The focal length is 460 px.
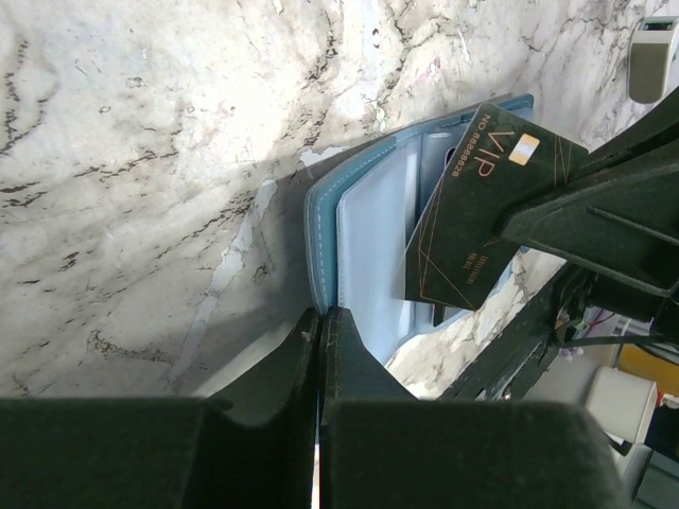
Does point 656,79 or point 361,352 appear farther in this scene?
point 656,79

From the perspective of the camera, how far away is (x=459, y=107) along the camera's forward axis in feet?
0.645

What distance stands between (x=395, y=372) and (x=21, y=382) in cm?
16.5

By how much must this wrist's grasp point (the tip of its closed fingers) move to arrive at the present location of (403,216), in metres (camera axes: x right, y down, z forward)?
(0.030, -0.035, 0.029)

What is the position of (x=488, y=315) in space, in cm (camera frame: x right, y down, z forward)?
(9.9, 4.0, 30.1)

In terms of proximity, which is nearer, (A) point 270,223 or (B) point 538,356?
(A) point 270,223

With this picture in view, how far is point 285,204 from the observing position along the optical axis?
14.1cm

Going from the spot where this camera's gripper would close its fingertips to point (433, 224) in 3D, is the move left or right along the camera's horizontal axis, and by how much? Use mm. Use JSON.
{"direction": "right", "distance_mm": 42}

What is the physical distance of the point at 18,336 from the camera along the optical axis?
9.7 centimetres

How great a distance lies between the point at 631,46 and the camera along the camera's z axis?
0.344 m

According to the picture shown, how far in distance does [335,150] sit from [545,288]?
11.66 inches

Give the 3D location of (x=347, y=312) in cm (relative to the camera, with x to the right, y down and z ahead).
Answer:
(0.2, 1.7, 13.6)

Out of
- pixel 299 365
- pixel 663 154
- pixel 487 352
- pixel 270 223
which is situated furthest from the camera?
pixel 487 352

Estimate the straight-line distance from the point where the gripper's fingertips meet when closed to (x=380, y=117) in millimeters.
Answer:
72

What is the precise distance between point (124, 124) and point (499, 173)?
13.4cm

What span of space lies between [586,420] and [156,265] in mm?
105

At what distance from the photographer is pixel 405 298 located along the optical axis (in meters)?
0.197

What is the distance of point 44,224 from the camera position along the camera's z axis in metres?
0.094

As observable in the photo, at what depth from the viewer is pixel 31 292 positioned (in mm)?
96

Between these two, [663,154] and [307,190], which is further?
[663,154]

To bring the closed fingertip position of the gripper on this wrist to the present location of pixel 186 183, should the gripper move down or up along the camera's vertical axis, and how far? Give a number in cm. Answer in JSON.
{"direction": "up", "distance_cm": 3.8}

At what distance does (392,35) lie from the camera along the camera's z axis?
152mm

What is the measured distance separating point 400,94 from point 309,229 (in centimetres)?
6.5

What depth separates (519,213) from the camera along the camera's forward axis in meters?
0.183

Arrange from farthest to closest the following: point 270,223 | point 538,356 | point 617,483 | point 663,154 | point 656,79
point 538,356 > point 656,79 > point 663,154 > point 270,223 > point 617,483

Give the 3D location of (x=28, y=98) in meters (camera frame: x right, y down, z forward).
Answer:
(-0.058, -0.029, 0.086)

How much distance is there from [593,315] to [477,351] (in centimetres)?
33.0
